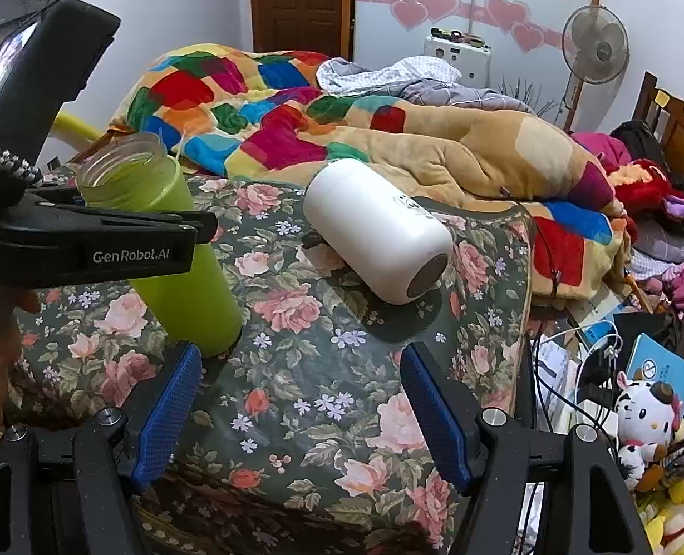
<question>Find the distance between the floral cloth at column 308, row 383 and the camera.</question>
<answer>The floral cloth at column 308, row 383 lies at roughly 26.4 centimeters from the camera.</answer>
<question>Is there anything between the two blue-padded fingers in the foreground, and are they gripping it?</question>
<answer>No, the blue-padded fingers aren't gripping anything; only the floral cloth shows between them.</answer>
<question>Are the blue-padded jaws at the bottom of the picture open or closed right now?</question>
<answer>Wide open</answer>
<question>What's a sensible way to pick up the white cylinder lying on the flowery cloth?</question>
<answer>Grip it gently around its sides</answer>
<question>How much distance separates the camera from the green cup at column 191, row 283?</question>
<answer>The green cup at column 191, row 283 has a depth from the camera of 20.4 centimeters.</answer>
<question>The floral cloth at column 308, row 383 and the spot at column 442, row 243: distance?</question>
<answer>Taking depth into account, the floral cloth at column 308, row 383 and the spot at column 442, row 243 are 15.4 centimeters apart.</answer>
